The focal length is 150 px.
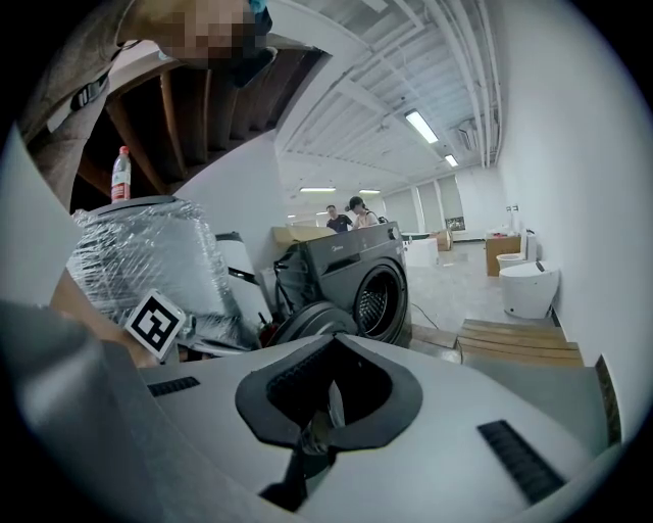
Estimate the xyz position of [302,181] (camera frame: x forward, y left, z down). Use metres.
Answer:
(3.833, 0.864, -2.076)

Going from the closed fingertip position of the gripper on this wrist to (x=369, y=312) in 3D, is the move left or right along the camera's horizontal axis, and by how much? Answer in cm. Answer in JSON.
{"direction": "right", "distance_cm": 21.7}

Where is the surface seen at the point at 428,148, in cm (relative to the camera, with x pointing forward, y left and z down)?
(267.2, -206.0, -243.6)

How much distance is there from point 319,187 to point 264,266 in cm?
323.0

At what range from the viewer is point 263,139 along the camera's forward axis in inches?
62.65

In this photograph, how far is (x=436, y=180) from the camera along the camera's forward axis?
4430mm

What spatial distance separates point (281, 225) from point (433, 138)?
2.916 m

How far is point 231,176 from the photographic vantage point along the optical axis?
137.6 cm

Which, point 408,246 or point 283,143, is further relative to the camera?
point 408,246

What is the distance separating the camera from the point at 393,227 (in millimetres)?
758

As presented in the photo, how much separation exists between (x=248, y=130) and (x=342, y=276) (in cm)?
189.8

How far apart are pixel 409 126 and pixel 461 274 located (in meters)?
2.705

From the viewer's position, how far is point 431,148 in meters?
2.694

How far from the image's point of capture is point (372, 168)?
12.682 feet

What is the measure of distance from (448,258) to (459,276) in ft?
4.274

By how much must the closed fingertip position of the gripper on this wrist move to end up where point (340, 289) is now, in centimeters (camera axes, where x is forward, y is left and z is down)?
(44.0, -2.7, 5.8)

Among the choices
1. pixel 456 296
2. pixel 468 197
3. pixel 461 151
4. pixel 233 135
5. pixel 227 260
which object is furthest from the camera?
pixel 468 197

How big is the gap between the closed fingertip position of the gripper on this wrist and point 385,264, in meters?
0.642

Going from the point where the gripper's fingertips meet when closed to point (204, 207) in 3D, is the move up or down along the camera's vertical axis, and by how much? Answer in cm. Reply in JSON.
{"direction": "up", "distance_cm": 55.6}

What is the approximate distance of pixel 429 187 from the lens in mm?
4616

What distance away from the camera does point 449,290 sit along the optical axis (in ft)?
6.519

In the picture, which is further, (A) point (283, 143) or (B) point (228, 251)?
(A) point (283, 143)

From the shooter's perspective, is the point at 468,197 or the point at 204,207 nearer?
the point at 204,207

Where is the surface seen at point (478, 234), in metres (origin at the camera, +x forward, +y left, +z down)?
(3.920, -4.663, -0.792)

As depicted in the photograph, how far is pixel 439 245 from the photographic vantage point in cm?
422.5

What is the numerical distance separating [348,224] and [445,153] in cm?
335.9

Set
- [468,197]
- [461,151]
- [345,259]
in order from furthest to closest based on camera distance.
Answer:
[468,197], [461,151], [345,259]
